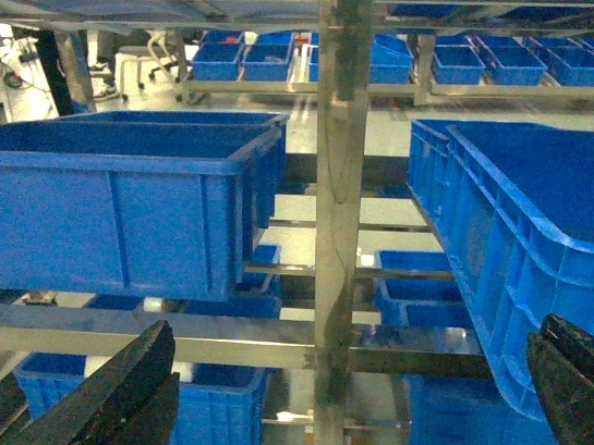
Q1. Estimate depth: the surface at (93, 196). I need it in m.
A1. Approx. 0.489 meters.

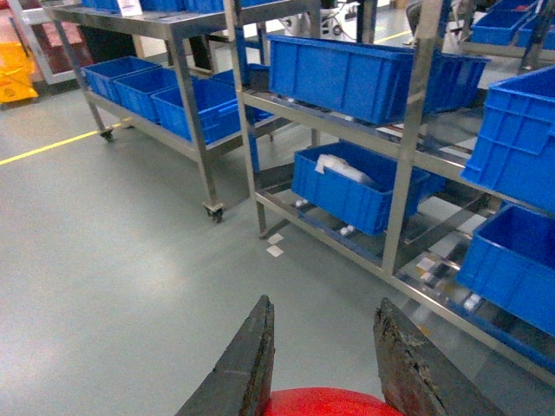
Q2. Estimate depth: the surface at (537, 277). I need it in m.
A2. Approx. 0.838 meters.

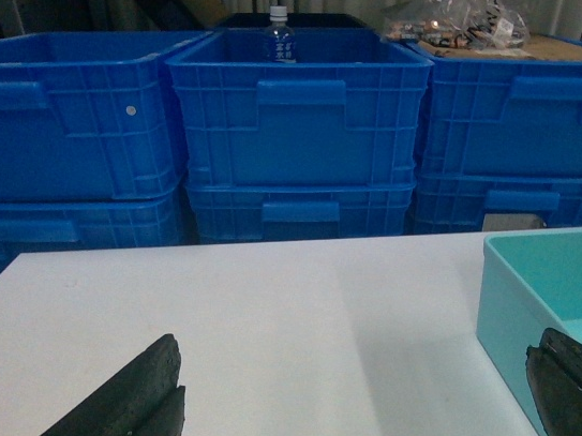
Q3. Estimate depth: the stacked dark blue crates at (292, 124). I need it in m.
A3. Approx. 0.540 meters.

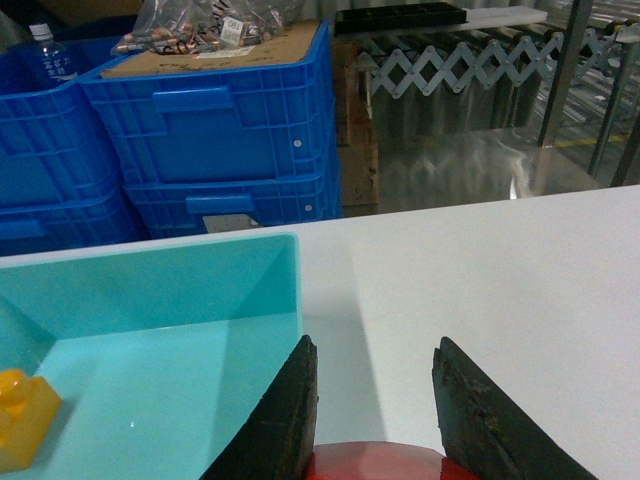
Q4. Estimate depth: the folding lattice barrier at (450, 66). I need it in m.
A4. Approx. 1.348 meters.

